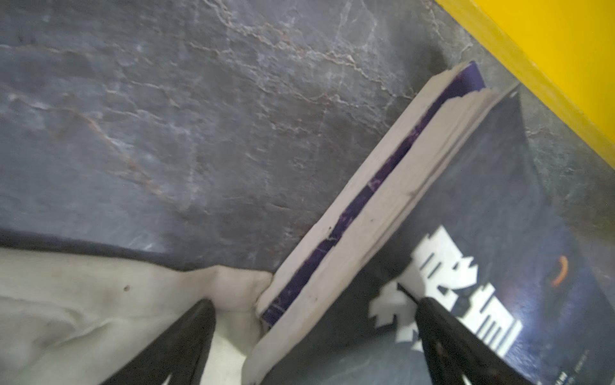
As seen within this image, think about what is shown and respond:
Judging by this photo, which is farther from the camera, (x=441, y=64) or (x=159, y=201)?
(x=441, y=64)

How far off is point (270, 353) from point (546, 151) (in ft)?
0.716

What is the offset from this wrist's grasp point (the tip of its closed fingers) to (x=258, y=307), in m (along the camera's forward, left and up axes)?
(0.004, 0.023, 0.001)

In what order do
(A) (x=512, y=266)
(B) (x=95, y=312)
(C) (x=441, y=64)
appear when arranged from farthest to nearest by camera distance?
(C) (x=441, y=64) > (A) (x=512, y=266) > (B) (x=95, y=312)

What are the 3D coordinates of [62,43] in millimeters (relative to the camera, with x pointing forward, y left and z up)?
(77, 89, 49)

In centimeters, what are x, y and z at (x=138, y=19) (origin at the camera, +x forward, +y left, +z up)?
(8.3, 6.6, 6.1)

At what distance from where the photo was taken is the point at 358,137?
4.46 inches

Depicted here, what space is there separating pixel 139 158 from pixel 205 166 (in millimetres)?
24

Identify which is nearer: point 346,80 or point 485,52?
point 346,80

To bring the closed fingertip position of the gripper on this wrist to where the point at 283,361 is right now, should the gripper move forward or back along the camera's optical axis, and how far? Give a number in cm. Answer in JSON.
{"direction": "back", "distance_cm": 1.9}

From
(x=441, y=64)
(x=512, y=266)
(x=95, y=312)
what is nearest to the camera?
(x=95, y=312)

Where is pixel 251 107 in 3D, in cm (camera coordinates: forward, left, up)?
(9.7, 2.7, 3.4)

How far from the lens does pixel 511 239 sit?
98 mm

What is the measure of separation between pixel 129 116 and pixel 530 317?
211 millimetres

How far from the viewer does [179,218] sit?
9.3 centimetres

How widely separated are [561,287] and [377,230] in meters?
0.126

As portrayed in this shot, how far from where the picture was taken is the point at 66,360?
0.078 metres

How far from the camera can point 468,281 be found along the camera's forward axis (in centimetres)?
9.5

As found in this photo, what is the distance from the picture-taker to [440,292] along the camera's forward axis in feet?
0.300

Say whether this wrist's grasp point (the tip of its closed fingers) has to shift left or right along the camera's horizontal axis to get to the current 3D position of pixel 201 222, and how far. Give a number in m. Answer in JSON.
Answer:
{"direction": "left", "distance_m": 0.047}

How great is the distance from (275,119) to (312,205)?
0.043 meters

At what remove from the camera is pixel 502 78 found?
0.138 m

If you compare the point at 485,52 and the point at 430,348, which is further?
the point at 485,52

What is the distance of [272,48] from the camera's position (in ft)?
0.319

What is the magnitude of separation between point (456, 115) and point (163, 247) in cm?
12.9

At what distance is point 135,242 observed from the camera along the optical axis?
0.292 ft

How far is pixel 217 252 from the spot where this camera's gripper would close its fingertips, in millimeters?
48
